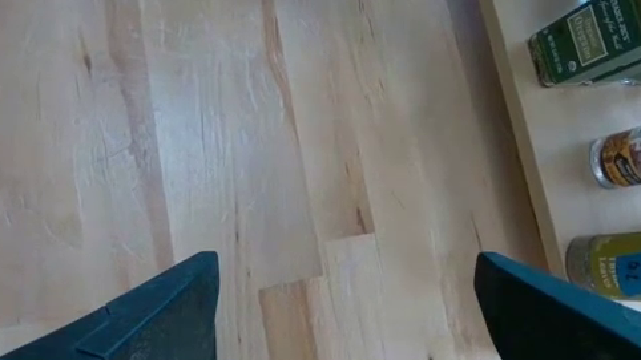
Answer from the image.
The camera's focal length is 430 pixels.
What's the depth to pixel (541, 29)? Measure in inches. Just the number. 12.4
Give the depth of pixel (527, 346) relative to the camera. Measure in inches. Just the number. 3.3
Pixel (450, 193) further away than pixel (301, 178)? Yes.
